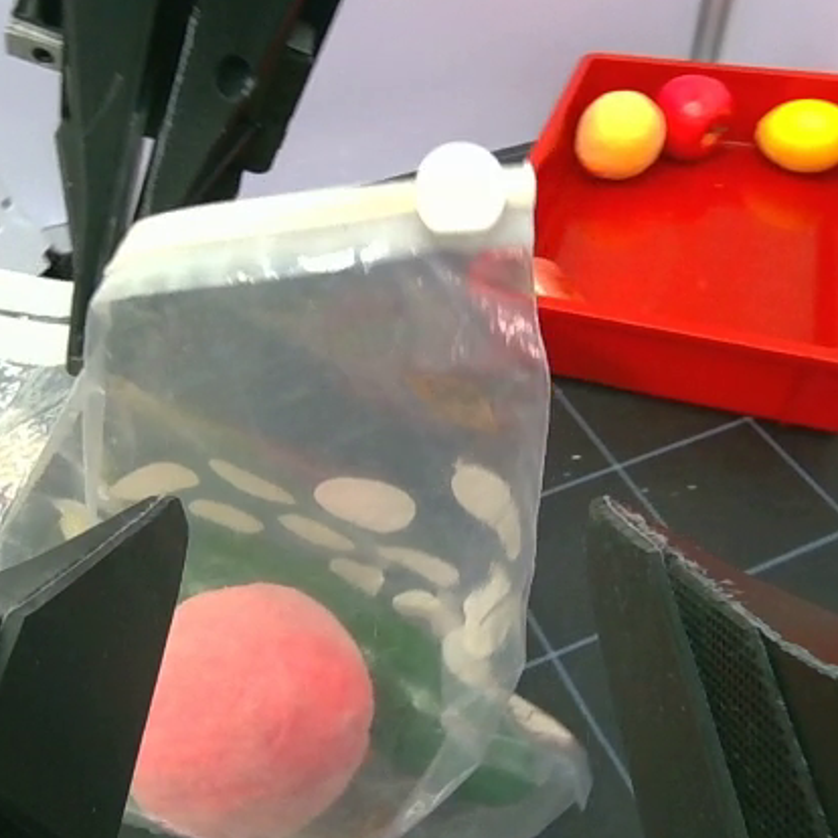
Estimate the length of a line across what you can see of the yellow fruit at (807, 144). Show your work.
Physical size: about 6.6 cm
Edge pixels: (807, 100), (807, 171)
Size in pixels = 171 - 100 = 71 px
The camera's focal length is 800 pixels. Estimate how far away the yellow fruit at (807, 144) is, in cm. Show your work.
Depth = focal length * physical size / size in pixels = 800 * 6.6 / 71 = 74.4 cm
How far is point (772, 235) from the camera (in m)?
0.700
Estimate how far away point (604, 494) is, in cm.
52.2
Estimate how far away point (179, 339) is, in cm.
16.7
